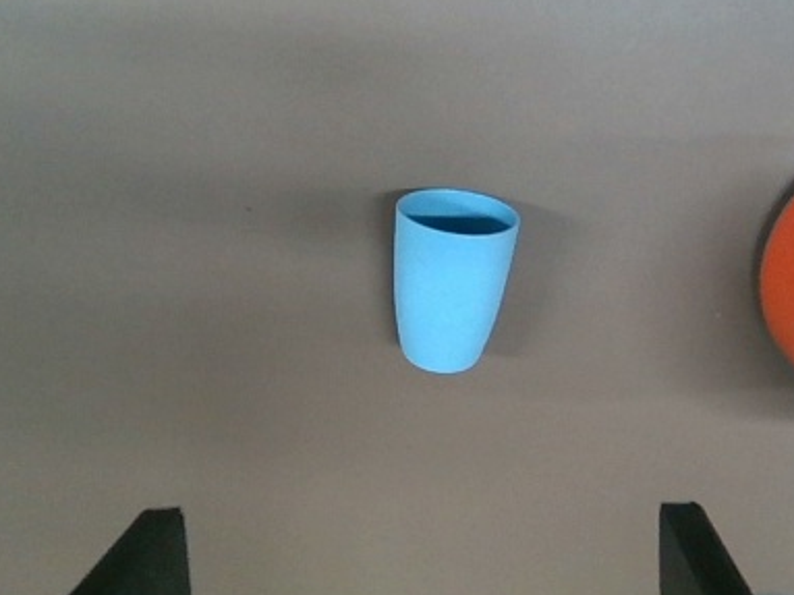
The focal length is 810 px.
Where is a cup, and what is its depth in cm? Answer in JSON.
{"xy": [457, 237], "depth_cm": 47.7}
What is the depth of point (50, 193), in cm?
54.1
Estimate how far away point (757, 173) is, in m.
0.523
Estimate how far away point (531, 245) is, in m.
0.543
